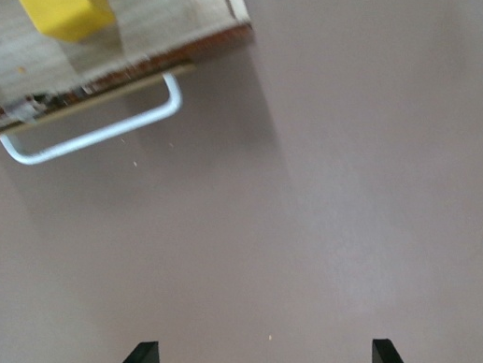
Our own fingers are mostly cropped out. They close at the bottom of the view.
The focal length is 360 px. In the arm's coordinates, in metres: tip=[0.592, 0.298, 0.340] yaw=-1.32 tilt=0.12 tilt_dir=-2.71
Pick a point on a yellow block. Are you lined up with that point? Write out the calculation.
Yellow block: at (63, 11)
Spot straight below the gripper: (274, 199)
Gap right in the picture ≈ -0.160 m
Gap up in the picture ≈ 0.186 m
Picture right, in the arm's axes = (cos(yaw), sin(yaw)) = (cos(-1.32), sin(-1.32)) = (0.248, -0.969)
Picture up, in the arm's axes = (-sin(yaw), cos(yaw)) = (0.969, 0.248)
Move = gap right * picture right + gap up * picture up = -0.160 * (0.248, -0.969) + 0.186 * (0.969, 0.248) = (0.141, 0.201) m
Goal = tip + move = (0.592, 0.298) + (0.141, 0.201) = (0.733, 0.499) m
Length of the move = sqrt(0.141^2 + 0.201^2) = 0.246 m
Lined up (within 0.02 m)? 0.246 >= 0.02, so no
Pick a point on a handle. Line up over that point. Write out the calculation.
Handle: at (103, 134)
Spot straight below the gripper: (274, 199)
Gap right in the picture ≈ -0.153 m
Gap up in the picture ≈ 0.092 m
Picture right, in the arm's axes = (cos(yaw), sin(yaw)) = (cos(-1.32), sin(-1.32)) = (0.248, -0.969)
Picture up, in the arm's axes = (-sin(yaw), cos(yaw)) = (0.969, 0.248)
Move = gap right * picture right + gap up * picture up = -0.153 * (0.248, -0.969) + 0.092 * (0.969, 0.248) = (0.051, 0.171) m
Goal = tip + move = (0.592, 0.298) + (0.051, 0.171) = (0.643, 0.469) m
Length of the move = sqrt(0.051^2 + 0.171^2) = 0.178 m
Lined up before the move (within 0.02 m)? 0.178 >= 0.02, so no
